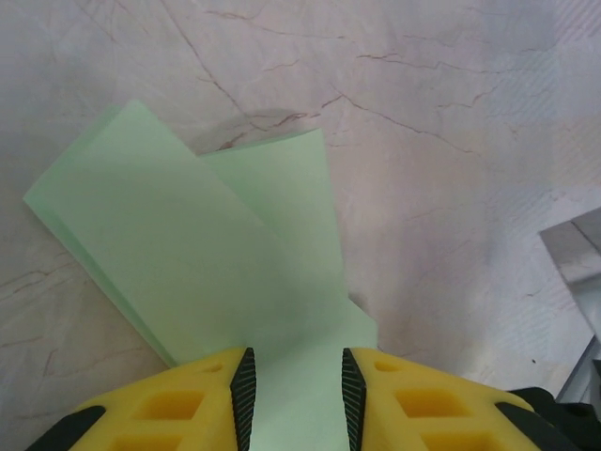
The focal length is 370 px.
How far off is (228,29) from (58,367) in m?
0.083

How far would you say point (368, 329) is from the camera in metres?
0.129

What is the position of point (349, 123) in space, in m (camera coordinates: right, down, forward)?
(0.018, -0.033, 0.119)

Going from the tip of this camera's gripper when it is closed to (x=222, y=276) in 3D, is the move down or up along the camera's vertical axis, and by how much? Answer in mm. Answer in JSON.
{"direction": "up", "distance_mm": 23}

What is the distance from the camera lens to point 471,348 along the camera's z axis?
0.192 meters

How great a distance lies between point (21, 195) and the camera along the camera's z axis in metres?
0.065

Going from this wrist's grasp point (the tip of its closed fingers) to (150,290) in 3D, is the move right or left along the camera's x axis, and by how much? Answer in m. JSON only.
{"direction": "left", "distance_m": 0.032}

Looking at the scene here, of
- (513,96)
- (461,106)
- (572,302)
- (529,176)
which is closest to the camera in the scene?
(461,106)

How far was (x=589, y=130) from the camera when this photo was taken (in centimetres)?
31.1

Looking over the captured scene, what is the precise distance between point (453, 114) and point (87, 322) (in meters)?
0.157

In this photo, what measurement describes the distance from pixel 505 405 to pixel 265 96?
0.279 ft

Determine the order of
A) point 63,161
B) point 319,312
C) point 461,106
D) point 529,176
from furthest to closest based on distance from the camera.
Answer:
1. point 529,176
2. point 461,106
3. point 319,312
4. point 63,161

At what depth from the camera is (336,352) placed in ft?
0.381

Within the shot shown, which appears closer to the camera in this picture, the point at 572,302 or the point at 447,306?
the point at 447,306

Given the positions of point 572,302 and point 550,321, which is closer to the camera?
point 550,321

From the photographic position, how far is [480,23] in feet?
0.560

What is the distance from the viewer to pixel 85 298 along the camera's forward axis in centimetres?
7.3

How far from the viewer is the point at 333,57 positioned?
0.367 ft

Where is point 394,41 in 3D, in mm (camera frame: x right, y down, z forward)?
(36, -66, 131)

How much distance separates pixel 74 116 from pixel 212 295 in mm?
47

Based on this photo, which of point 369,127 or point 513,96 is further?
point 513,96

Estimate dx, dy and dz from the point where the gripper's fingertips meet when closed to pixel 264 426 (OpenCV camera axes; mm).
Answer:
(-9, 20, 9)

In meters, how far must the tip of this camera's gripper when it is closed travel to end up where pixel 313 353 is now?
0.018

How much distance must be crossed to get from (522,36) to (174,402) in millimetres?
245

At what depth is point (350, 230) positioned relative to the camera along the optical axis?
0.123 meters

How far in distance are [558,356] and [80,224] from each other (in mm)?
367

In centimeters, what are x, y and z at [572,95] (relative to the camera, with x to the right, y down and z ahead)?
(20.7, -9.8, 27.3)
